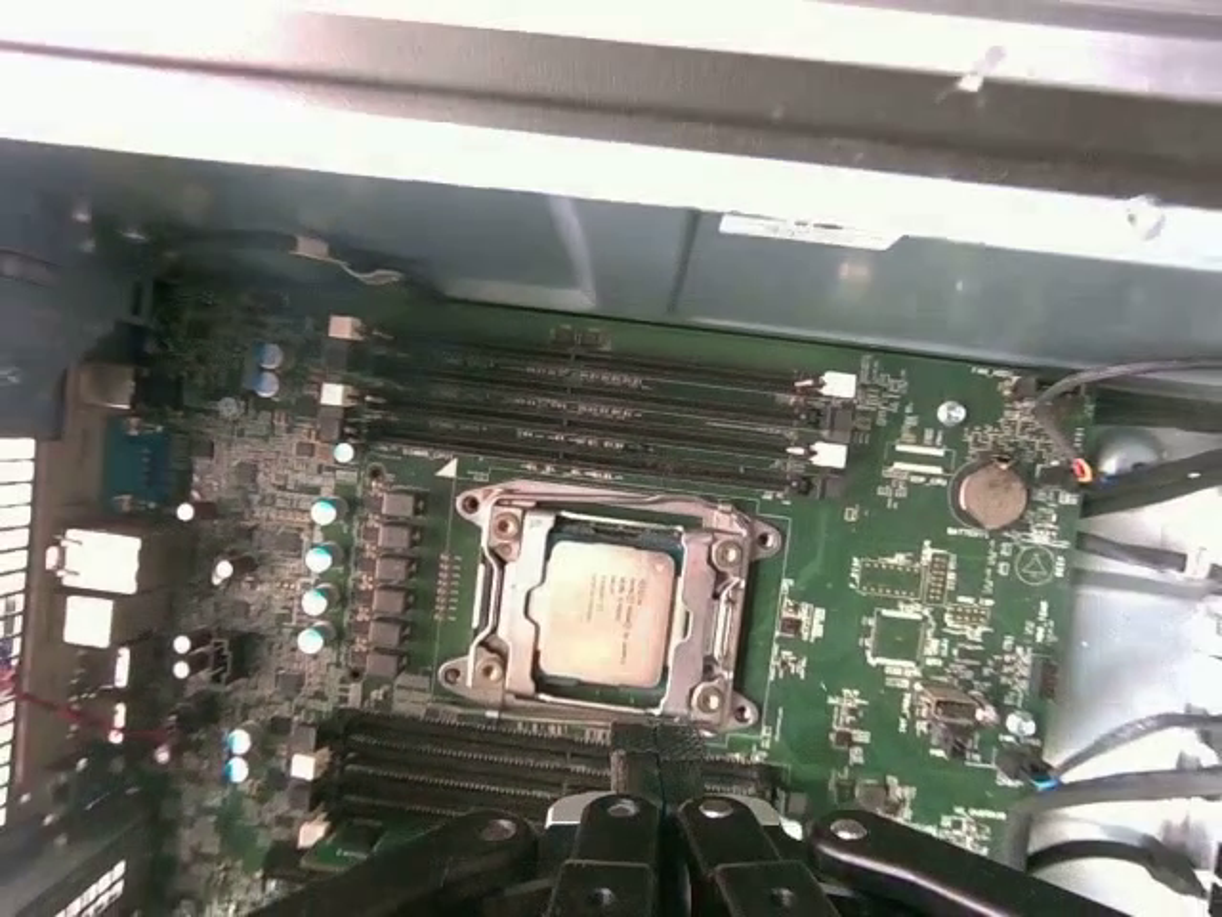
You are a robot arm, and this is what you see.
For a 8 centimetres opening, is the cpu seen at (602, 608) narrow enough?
yep
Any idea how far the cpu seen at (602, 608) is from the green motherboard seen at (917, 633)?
10.1 centimetres
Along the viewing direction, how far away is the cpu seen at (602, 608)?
23.6 centimetres
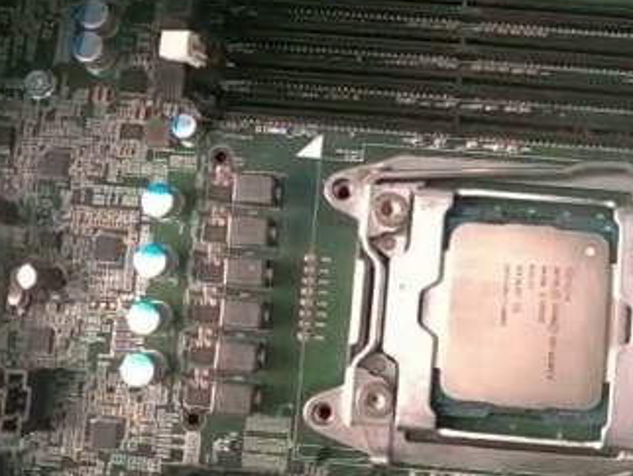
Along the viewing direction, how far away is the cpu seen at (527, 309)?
18.9 centimetres
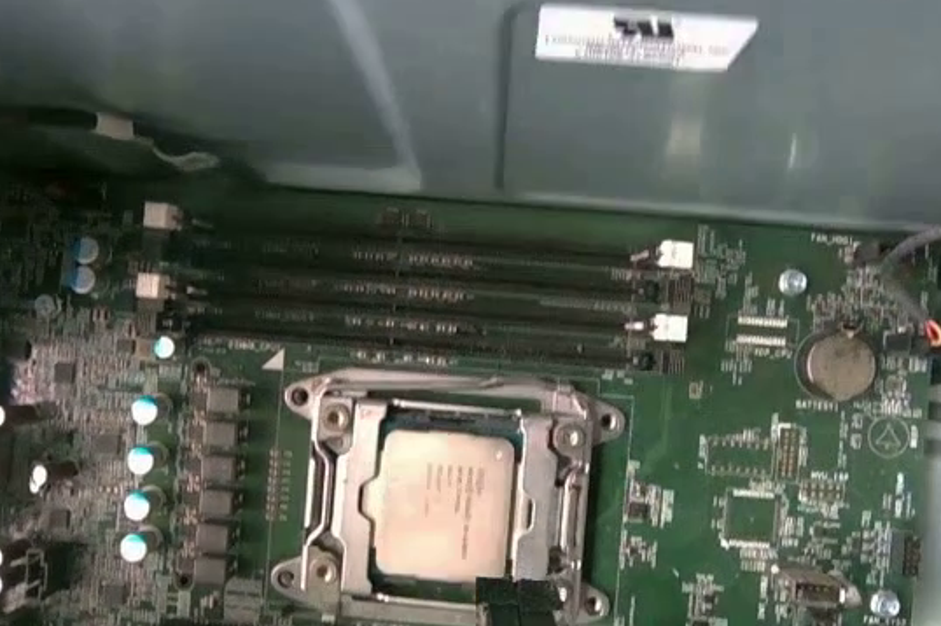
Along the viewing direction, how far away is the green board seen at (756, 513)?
21.1 centimetres
